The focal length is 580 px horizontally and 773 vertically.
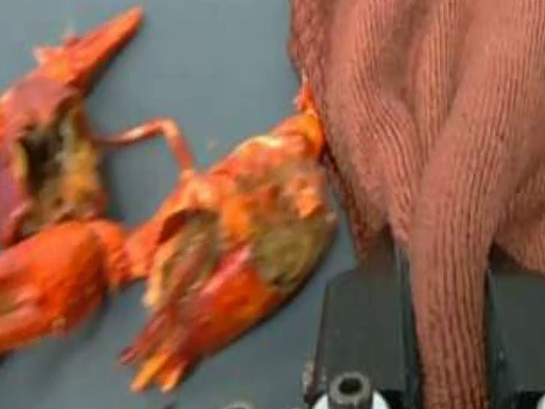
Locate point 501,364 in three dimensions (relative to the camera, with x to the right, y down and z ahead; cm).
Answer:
(3.9, 2.1, 9.4)

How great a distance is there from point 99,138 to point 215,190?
0.059 meters

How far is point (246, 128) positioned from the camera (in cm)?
18.7

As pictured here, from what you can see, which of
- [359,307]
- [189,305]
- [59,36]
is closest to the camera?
[359,307]

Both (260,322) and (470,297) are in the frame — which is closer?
(470,297)

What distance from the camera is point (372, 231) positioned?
5.54 inches

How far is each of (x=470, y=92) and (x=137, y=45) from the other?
0.406 ft

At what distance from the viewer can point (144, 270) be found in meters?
0.161

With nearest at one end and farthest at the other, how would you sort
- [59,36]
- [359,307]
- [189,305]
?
[359,307], [189,305], [59,36]

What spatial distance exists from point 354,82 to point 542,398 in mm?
84

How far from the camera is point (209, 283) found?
0.150 m

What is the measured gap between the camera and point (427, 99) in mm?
143

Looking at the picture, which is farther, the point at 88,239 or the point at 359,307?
the point at 88,239

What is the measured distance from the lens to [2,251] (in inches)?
6.66

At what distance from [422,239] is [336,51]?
0.188 feet

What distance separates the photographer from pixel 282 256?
152mm

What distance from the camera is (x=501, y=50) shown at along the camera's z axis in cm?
13.9

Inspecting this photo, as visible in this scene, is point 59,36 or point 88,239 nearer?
point 88,239

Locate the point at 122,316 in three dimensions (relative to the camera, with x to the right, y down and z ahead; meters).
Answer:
(-0.038, 0.022, 0.162)

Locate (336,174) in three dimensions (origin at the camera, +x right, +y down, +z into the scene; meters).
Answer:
(0.018, -0.006, 0.154)

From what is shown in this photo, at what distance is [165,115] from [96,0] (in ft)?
0.190

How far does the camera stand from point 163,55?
21.1 centimetres
